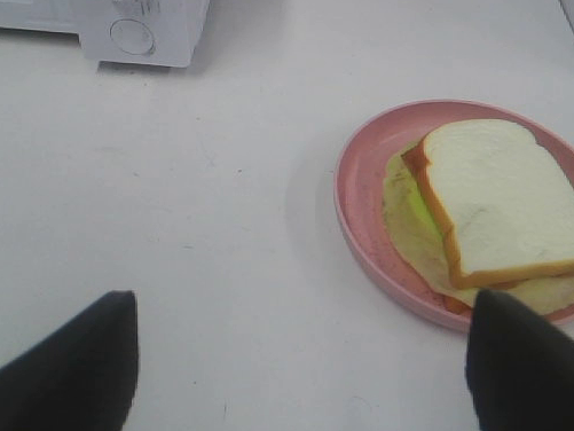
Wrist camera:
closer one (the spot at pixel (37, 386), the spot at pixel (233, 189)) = The spot at pixel (37, 386)
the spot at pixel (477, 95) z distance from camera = 532 mm
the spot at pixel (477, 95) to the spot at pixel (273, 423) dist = 353 mm
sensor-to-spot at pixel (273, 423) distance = 348 mm
